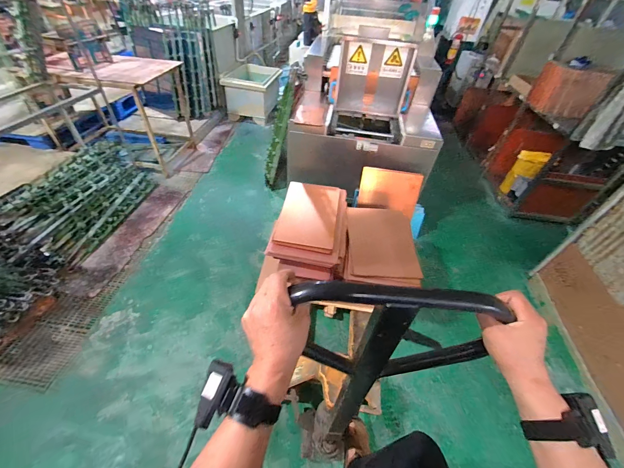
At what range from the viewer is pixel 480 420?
4.247ft

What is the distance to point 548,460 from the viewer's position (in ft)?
1.067

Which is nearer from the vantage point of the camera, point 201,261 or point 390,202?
point 201,261

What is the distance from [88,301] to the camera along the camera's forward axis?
162.6cm

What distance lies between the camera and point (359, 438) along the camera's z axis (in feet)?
3.232

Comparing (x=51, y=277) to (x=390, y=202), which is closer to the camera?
(x=51, y=277)

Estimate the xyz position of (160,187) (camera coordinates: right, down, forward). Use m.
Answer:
(-1.372, -0.423, 2.414)

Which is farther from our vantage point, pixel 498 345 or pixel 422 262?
pixel 422 262

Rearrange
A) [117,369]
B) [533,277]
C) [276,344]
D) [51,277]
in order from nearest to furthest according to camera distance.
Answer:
1. [276,344]
2. [117,369]
3. [51,277]
4. [533,277]

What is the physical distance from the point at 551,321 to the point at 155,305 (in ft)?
8.602

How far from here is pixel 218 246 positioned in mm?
2010

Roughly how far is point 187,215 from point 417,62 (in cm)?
239.7

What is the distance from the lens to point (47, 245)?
173.2cm

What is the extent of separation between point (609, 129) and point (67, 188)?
3.926m

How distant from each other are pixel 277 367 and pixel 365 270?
1.315 meters

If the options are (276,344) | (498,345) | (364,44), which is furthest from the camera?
(364,44)

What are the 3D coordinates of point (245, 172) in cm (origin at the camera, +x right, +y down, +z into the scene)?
(-67.2, -62.4, 270.8)

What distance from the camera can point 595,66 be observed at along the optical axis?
1.860 m

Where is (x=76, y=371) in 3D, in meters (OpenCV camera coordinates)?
(-1.166, 0.680, 1.326)

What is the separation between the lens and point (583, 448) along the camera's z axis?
12.45 inches

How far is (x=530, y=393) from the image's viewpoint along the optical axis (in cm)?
35.3

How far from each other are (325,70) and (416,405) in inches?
98.07

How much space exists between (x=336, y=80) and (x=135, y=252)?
1.914m
